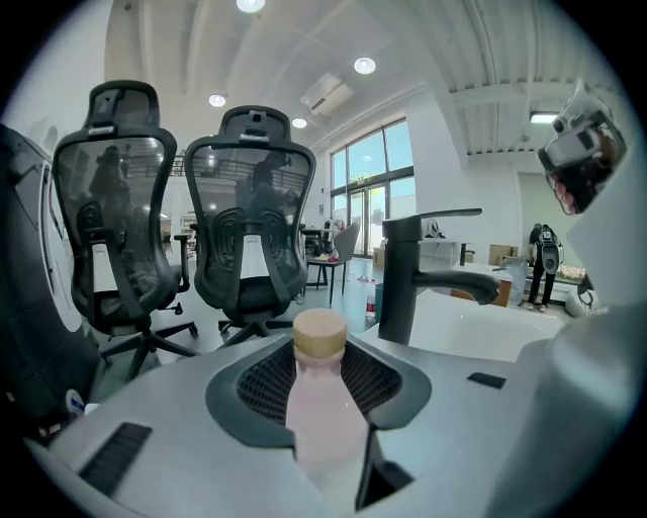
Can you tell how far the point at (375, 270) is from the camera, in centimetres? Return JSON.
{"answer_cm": 313.6}
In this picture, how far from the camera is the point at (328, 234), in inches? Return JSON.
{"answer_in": 212.3}
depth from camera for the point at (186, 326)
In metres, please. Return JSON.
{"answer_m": 0.708}
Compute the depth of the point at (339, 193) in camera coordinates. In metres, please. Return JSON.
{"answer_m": 5.529}
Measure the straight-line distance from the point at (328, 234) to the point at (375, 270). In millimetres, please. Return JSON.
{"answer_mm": 2691}
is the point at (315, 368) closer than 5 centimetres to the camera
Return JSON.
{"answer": false}
